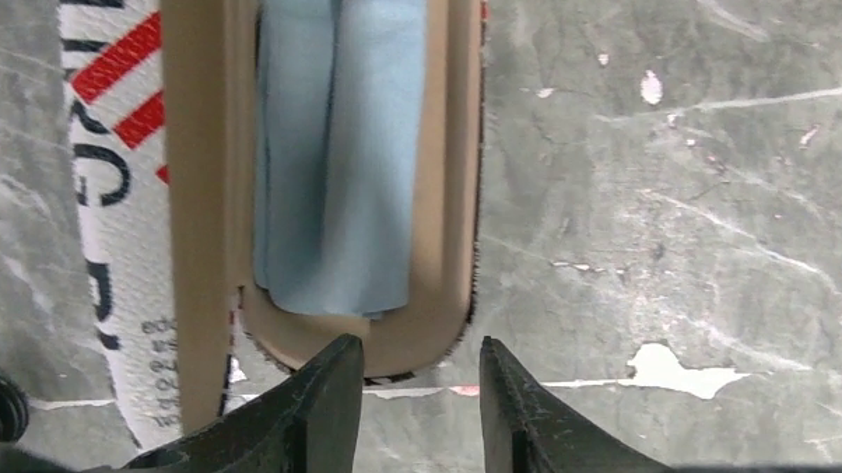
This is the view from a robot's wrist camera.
The approach depth from the fingertips to the light-blue cloth at (340,60) is about 5.3 centimeters.
Relative to my fingers, the light-blue cloth at (340,60) is on my left.
